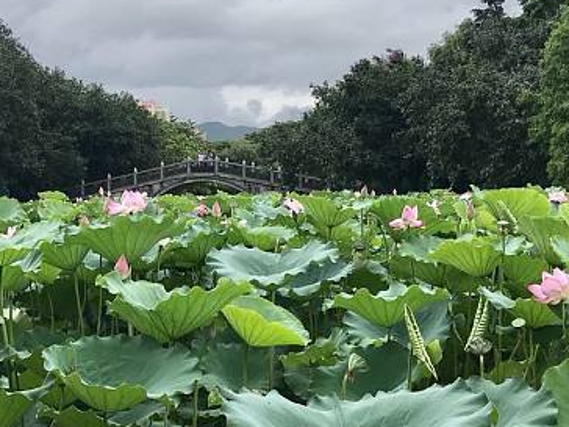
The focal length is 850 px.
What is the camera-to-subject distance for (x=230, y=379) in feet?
4.31

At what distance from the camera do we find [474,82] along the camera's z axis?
25.4 m

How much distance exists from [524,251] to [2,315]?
1.16m

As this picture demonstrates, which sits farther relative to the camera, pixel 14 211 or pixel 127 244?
pixel 14 211

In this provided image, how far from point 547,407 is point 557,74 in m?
22.3

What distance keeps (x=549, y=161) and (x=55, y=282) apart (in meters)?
21.7

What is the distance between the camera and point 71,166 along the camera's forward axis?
34.5 m

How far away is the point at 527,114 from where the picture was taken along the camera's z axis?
2451 cm

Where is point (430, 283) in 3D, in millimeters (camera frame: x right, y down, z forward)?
(308, 150, 1807)

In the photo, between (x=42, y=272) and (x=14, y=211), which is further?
(x=14, y=211)

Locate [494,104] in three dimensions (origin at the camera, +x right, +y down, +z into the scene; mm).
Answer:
(5962, -3098, 24674)

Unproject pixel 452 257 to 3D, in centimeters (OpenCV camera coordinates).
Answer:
(32, 8, 164)

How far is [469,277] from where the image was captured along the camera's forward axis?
1763 millimetres

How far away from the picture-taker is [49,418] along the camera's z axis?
1180mm

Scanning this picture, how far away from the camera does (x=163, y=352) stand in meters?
1.17

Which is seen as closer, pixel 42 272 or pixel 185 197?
pixel 42 272

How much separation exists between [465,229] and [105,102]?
38.4m

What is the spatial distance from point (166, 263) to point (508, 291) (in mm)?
813

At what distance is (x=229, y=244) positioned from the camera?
2.16 m

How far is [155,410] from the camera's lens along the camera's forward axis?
1.06m

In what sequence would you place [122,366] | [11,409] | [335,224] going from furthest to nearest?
[335,224], [122,366], [11,409]

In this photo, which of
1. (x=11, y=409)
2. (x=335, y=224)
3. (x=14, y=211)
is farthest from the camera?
(x=14, y=211)

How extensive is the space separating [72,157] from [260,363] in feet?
112
